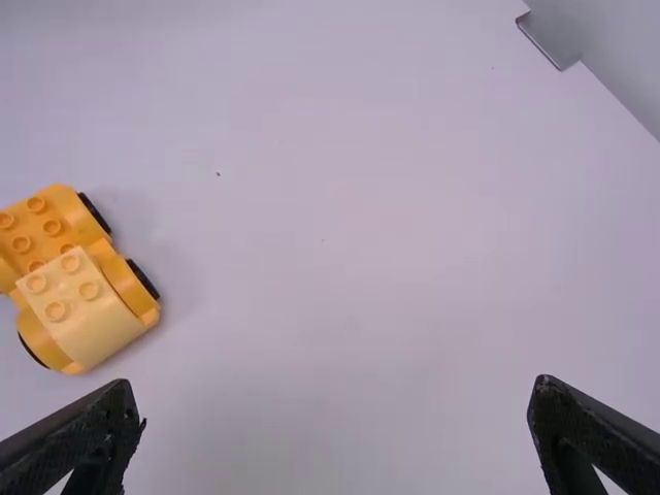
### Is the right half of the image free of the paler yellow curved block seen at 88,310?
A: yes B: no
A

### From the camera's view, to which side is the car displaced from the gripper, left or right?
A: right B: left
B

